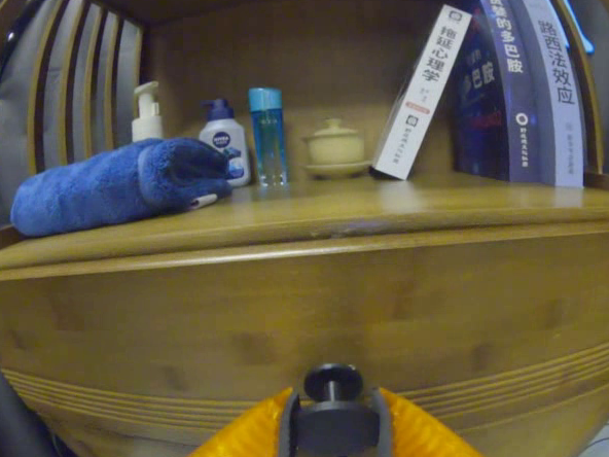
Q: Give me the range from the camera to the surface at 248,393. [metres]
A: 0.15
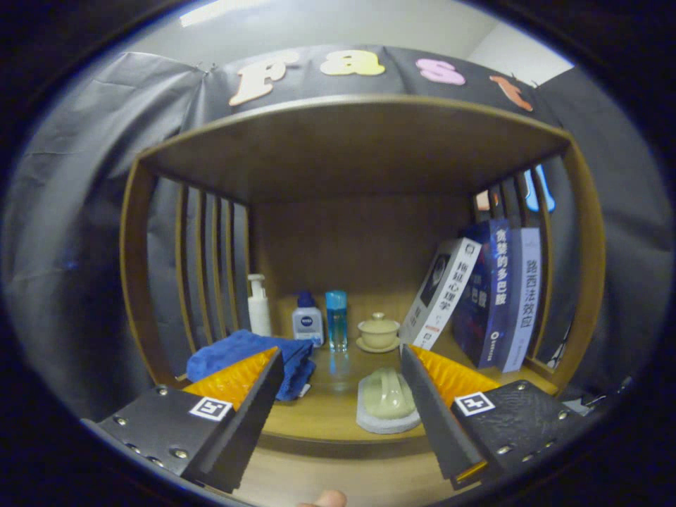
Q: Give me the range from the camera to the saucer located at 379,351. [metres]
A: 0.39
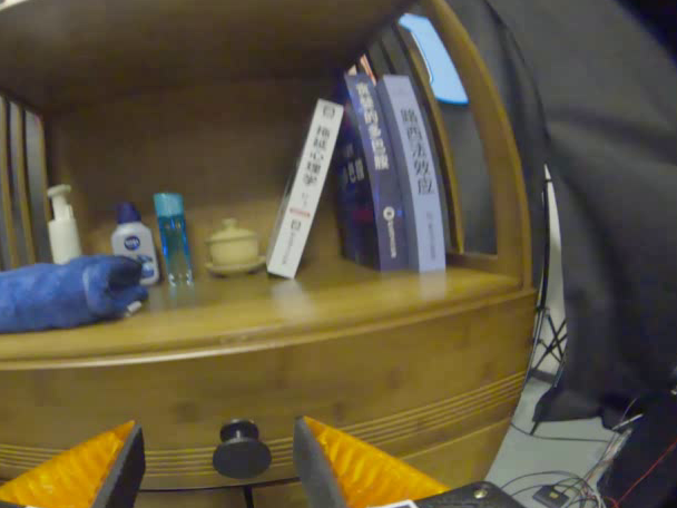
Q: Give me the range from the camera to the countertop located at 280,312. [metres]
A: 0.28
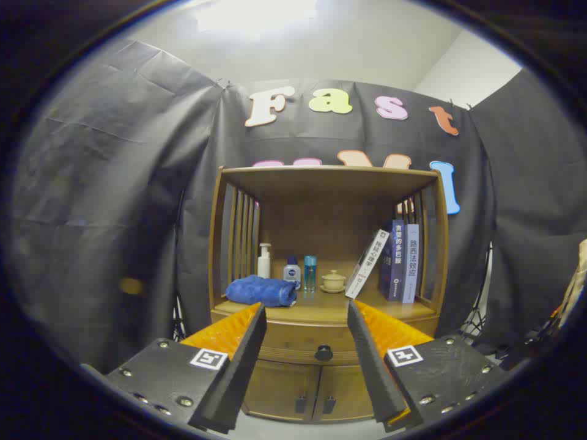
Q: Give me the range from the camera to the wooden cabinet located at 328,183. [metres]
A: 0.54
